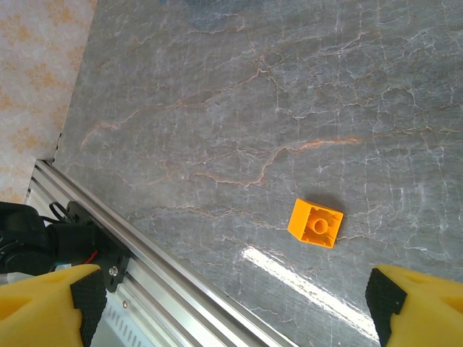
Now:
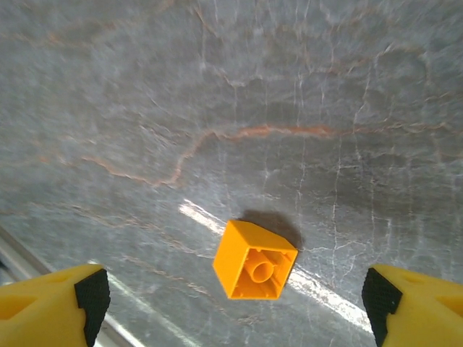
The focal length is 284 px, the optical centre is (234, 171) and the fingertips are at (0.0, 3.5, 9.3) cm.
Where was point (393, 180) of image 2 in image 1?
[401, 163]
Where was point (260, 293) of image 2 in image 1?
[320, 241]
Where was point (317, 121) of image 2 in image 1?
[350, 134]
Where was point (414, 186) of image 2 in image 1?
[414, 165]
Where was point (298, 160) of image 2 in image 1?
[340, 159]
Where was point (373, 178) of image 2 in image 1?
[388, 164]
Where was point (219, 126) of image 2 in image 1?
[288, 143]
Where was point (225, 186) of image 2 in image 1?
[293, 180]
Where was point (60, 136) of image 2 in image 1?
[181, 162]
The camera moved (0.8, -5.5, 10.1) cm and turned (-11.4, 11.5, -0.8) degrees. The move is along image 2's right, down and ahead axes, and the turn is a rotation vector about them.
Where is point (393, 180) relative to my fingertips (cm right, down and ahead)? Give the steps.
In image 1: (401, 163)
Lens distortion: small
With the camera's turn undone = (401, 163) rotated by (11.4, -11.5, 0.8) degrees = (335, 110)
Disparity in y = 110 - 180 = -70 px
Pixels from centre = 110 - 171 = -61 px
Depth = (focal length * move down - pixels from centre * move ahead) / disparity = (284 * (-5.5) - (-61) * 10.1) / (-70) = (-1562 - (-616.1)) / (-70) = -945.9 / (-70) = 13.5 cm
Right of the camera = (x - centre x) * depth / focal length = (393 - 234) * 13.5 / 284 = 7.6 cm
Down from the camera = (y - centre y) * depth / focal length = (180 - 171) * 13.5 / 284 = 0.4 cm
From the fingertips = (right, down, depth) - fingertips = (7.6, 0.4, 13.5) - (0.0, 3.5, 9.3) = (7.6, -3.1, 4.2) cm
If I closed now, would that point be between the fingertips? no
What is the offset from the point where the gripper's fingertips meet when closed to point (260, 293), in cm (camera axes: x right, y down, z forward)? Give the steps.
In image 1: (320, 241)
Lens distortion: small
With the camera's turn undone = (320, 241) rotated by (11.4, -11.5, 0.8) degrees = (258, 182)
Disparity in y = 182 - 293 = -111 px
Pixels from centre = 182 - 171 = 11 px
Depth = (focal length * move down - pixels from centre * move ahead) / disparity = (284 * (-5.5) - 11 * 10.1) / (-111) = (-1562 - 111.1) / (-111) = -1673.1 / (-111) = 15.1 cm
Right of the camera = (x - centre x) * depth / focal length = (260 - 234) * 15.1 / 284 = 1.4 cm
Down from the camera = (y - centre y) * depth / focal length = (293 - 171) * 15.1 / 284 = 6.5 cm
From the fingertips = (right, down, depth) - fingertips = (1.4, 6.5, 15.1) - (0.0, 3.5, 9.3) = (1.4, 3.0, 5.8) cm
If I closed now, would that point be between the fingertips? no
